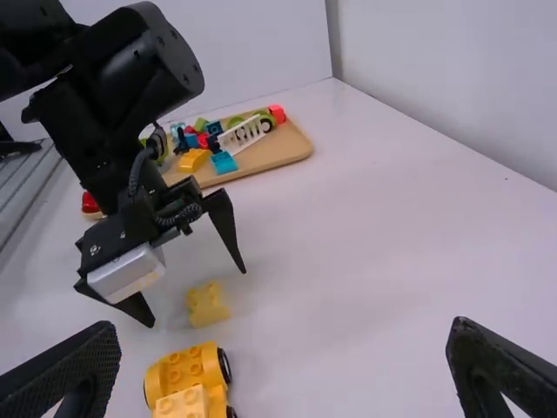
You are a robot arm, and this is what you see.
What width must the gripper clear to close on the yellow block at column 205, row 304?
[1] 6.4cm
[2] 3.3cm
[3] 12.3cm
2
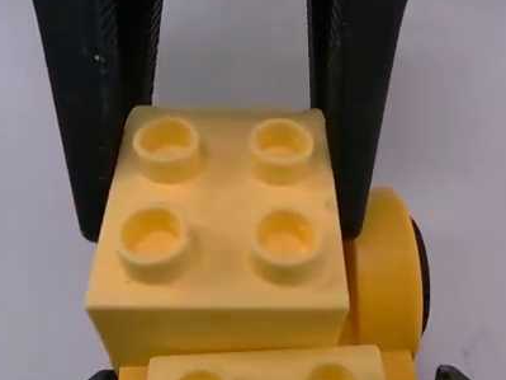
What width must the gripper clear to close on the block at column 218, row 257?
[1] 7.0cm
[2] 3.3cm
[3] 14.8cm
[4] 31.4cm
2
